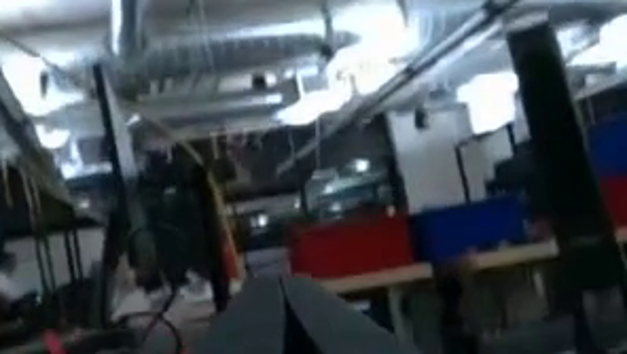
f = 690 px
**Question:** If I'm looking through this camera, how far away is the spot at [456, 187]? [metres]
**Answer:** 6.259 metres.

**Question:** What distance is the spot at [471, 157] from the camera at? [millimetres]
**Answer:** 6350 millimetres.

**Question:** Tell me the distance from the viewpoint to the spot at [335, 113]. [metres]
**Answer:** 6.206 metres.

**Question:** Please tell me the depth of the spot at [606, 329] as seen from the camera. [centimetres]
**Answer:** 192.1 centimetres.

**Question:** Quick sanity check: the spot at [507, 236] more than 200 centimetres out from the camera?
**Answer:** Yes.

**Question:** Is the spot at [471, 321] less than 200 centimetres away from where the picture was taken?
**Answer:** No.

